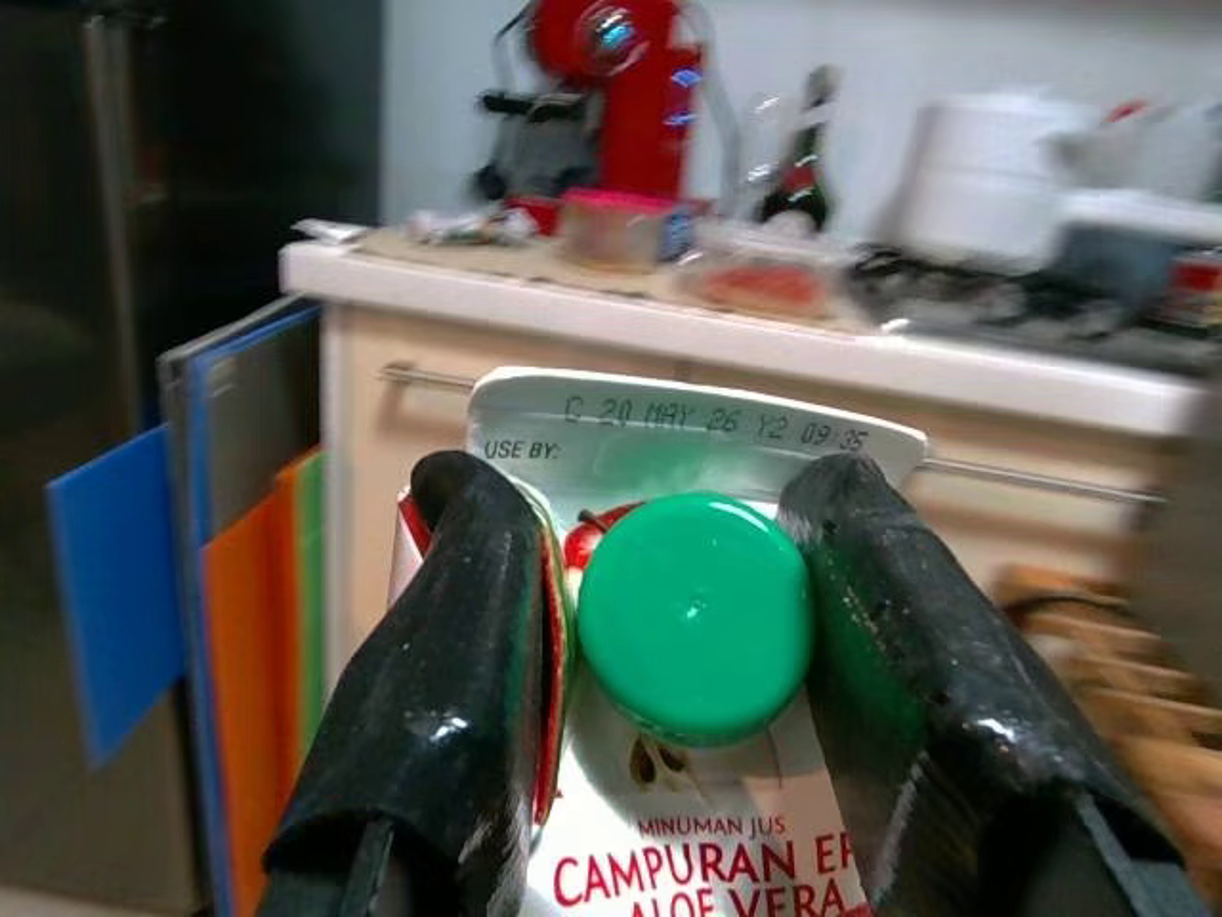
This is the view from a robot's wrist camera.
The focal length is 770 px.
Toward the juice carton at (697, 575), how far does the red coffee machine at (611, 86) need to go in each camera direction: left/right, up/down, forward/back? Right by 0.6 cm, down by 42.1 cm, back by 77.4 cm.
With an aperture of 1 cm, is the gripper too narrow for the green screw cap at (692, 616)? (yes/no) Yes.
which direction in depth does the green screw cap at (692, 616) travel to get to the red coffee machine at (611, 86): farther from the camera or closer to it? Farther.
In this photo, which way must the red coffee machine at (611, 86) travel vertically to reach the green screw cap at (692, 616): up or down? Down.
